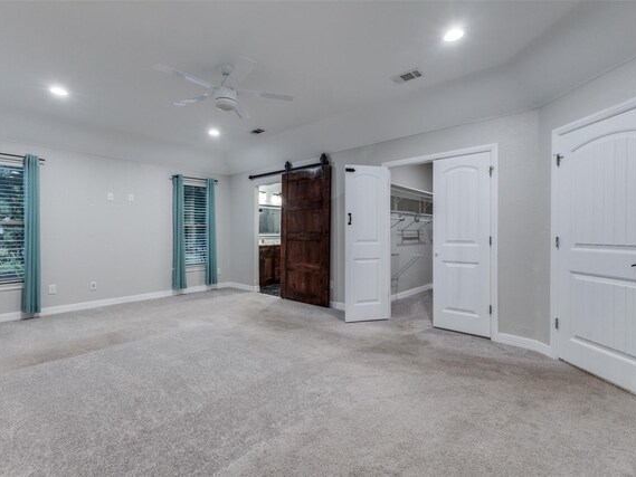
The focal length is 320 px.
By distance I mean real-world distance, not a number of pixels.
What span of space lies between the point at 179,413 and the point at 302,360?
1170 mm

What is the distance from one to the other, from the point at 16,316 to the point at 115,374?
9.65 ft

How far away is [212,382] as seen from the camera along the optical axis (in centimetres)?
247

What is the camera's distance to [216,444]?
1.74 metres

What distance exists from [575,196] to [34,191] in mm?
6372

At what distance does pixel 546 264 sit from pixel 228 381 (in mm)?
3154

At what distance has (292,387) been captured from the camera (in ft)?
7.90

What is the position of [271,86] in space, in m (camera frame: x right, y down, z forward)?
(-0.52, -1.66, 3.46)

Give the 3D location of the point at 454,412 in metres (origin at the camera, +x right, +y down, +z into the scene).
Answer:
(0.87, 1.12, 2.10)

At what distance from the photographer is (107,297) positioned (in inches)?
200

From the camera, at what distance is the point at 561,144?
3046 mm

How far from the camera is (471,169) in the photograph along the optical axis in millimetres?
3734

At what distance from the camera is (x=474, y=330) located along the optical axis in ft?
12.2

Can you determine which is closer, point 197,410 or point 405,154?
point 197,410

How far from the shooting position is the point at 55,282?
4.52 m

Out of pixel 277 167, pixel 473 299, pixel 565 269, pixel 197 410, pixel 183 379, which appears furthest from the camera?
pixel 277 167

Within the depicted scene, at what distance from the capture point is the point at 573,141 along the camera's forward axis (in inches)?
115

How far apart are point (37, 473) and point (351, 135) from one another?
176 inches

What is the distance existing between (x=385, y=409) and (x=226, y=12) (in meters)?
2.99

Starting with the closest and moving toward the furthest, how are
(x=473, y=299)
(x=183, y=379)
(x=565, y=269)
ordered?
(x=183, y=379) → (x=565, y=269) → (x=473, y=299)

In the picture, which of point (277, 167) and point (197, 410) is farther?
point (277, 167)

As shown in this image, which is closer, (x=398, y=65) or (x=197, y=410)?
(x=197, y=410)

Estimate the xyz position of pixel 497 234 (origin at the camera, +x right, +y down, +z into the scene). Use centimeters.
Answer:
(194, -5, 356)
